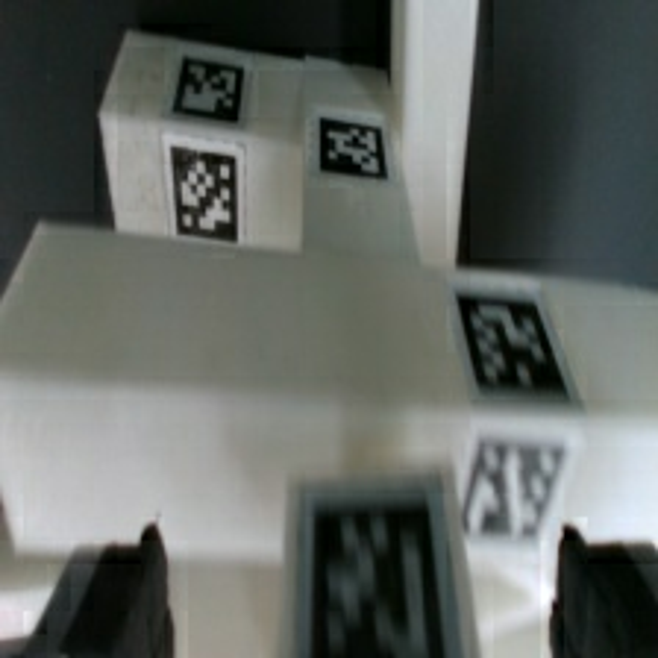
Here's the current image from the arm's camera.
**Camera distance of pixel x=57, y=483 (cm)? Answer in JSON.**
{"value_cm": 9.9}

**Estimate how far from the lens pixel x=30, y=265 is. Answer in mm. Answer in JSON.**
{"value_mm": 103}

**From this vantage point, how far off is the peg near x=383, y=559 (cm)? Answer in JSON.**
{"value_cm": 8.0}

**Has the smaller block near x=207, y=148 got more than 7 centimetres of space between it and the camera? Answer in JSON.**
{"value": true}

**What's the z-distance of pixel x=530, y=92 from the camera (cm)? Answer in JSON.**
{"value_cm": 17.8}

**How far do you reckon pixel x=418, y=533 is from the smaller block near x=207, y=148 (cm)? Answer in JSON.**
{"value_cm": 10.1}

